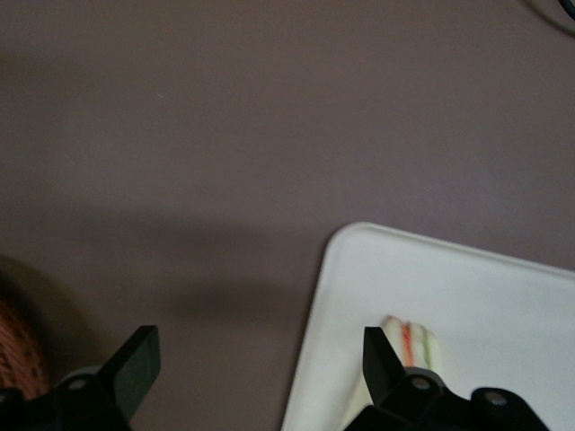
(1) Checking: how far is the spot at (452,118) from my camera right now? [millimeters] Roughly is fine. Write numbers in words.
Solution: Three hundred twelve millimetres.
(2) Find the basket and give the pixel.
Solution: (17,345)
(3) The spot at (393,31) is how far from the camera? [millimeters] Roughly is fine. Write numbers in words.
Solution: Three hundred twelve millimetres.
(4) Give me the depth of the tray at (467,278). [millimeters] Roughly is fine. Write numbers in words.
Solution: Three hundred thirteen millimetres.
